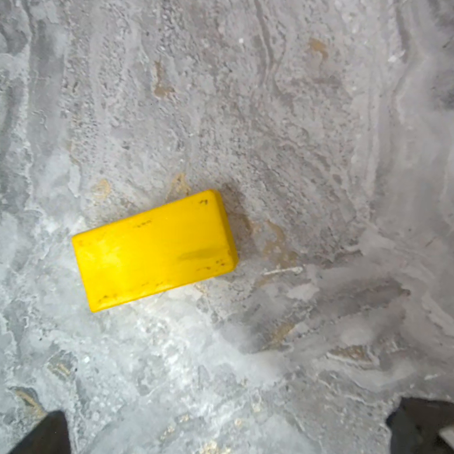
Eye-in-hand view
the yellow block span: 6 centimetres
